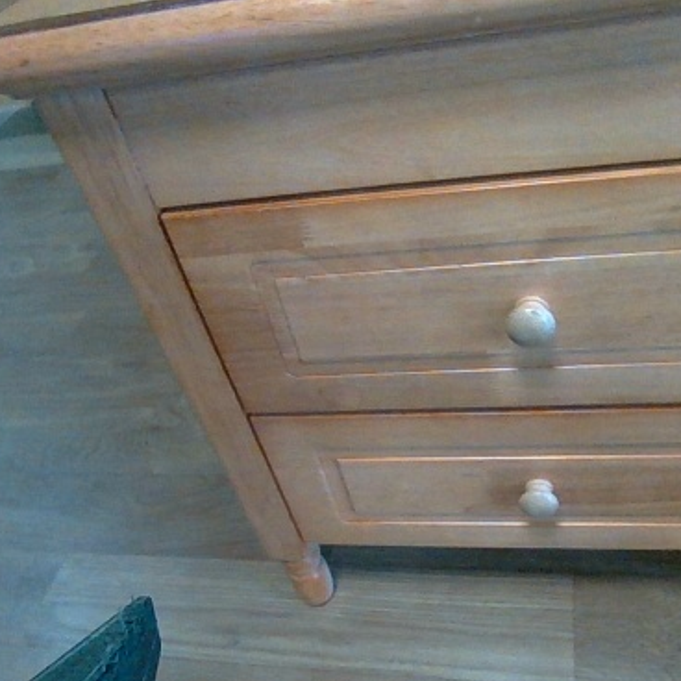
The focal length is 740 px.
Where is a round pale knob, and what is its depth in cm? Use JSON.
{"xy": [530, 322], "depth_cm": 37.0}
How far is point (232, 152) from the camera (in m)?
0.347
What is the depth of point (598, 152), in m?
0.322
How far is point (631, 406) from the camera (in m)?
0.432
